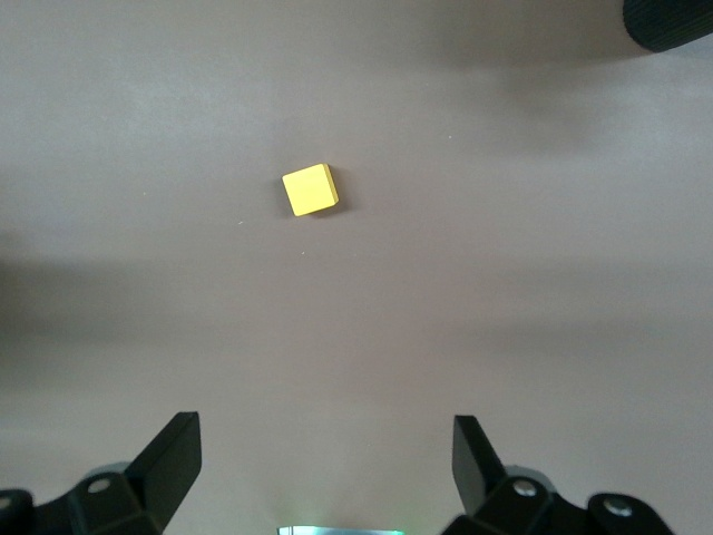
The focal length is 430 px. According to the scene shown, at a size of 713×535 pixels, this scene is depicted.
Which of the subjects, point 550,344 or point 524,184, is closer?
point 524,184

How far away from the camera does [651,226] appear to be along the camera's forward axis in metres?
0.530

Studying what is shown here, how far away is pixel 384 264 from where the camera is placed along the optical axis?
0.561 metres

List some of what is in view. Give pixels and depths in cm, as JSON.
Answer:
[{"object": "block", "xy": [310, 190], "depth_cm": 49.7}]

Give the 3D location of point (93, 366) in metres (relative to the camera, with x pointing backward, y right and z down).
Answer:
(-0.621, -0.387, 0.141)

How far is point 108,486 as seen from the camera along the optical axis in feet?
0.345

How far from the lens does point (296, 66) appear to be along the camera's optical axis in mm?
510

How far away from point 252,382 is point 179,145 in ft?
1.095

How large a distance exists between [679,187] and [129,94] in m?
0.682

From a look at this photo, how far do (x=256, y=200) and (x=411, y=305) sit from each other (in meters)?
0.243

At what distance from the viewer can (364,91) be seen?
51.3 centimetres

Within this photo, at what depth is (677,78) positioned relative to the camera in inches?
19.34

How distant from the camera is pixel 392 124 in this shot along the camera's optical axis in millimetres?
520

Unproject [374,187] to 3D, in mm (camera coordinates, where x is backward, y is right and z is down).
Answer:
(-539, 19, -102)

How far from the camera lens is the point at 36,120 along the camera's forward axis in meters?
0.542

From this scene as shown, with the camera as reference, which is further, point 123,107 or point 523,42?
point 123,107

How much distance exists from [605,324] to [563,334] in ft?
0.182

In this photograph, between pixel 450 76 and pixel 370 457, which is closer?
pixel 450 76
